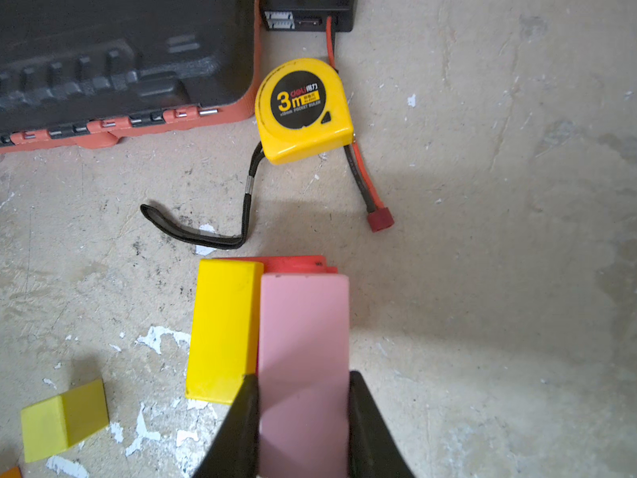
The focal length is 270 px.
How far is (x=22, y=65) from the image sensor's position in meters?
0.15

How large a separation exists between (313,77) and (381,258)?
113 mm

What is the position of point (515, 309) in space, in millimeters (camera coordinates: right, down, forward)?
(110, 37, 161)

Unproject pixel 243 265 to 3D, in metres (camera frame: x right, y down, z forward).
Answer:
(-0.035, 0.012, 0.121)

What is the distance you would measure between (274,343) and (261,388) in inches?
0.54

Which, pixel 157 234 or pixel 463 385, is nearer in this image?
pixel 463 385

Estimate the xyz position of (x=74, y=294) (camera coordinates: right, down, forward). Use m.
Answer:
(-0.187, 0.040, 0.191)

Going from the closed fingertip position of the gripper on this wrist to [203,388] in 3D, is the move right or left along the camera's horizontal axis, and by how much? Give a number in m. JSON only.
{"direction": "left", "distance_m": 0.042}

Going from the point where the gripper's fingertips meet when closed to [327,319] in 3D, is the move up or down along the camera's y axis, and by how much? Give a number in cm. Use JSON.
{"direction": "up", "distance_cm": 2.5}

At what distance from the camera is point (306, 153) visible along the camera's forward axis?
0.17m

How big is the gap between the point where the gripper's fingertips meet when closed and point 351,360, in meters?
0.08

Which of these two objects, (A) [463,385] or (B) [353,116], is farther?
(B) [353,116]

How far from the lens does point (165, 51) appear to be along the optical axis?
142 millimetres

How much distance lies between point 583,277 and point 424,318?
0.09m

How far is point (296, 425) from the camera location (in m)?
0.08

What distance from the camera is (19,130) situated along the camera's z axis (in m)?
0.17

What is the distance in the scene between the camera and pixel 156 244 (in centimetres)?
19.0

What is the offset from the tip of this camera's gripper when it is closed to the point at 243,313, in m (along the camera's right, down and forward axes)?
(-0.025, -0.019, 0.024)

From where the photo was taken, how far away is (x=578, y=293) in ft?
0.52

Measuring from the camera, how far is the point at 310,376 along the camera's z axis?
0.09 metres

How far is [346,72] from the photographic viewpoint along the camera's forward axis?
193 millimetres

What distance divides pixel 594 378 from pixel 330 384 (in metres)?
0.16

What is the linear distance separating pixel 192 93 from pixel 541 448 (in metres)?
0.27

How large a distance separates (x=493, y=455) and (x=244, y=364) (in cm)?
14.3

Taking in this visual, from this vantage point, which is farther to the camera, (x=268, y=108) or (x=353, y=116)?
(x=353, y=116)
